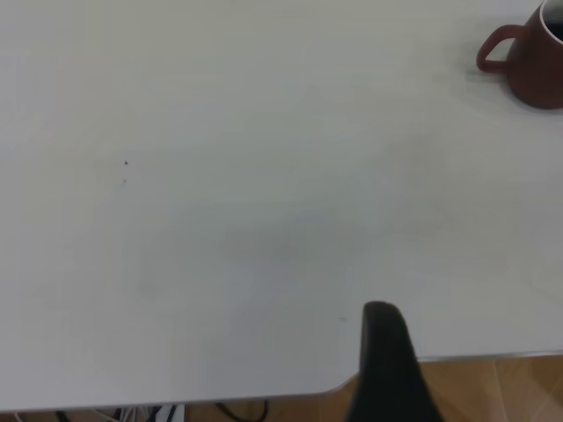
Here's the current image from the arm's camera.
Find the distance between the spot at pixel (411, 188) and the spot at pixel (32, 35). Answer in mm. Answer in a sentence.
The 3D distance between the spot at pixel (411, 188) and the spot at pixel (32, 35) comes to 456 millimeters.

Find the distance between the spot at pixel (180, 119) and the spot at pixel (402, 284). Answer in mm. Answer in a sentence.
The 3D distance between the spot at pixel (180, 119) and the spot at pixel (402, 284) comes to 281 millimeters.

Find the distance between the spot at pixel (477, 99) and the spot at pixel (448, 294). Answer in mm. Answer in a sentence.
The 3D distance between the spot at pixel (477, 99) and the spot at pixel (448, 294) comes to 220 millimeters.

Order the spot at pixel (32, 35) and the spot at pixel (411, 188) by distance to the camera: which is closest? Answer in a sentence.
Comparing the spot at pixel (32, 35) and the spot at pixel (411, 188), the smaller distance from the camera belongs to the spot at pixel (411, 188).

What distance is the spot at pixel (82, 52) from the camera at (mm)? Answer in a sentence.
The depth of the spot at pixel (82, 52) is 605 millimeters.

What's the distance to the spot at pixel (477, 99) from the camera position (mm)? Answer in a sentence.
The image puts the spot at pixel (477, 99) at a depth of 568 millimeters.

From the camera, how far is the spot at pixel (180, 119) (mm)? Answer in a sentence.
Seen from the camera, the spot at pixel (180, 119) lies at a depth of 563 millimeters.

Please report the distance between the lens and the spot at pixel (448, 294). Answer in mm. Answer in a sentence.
From the viewpoint of this photo, the spot at pixel (448, 294) is 477 millimeters away.

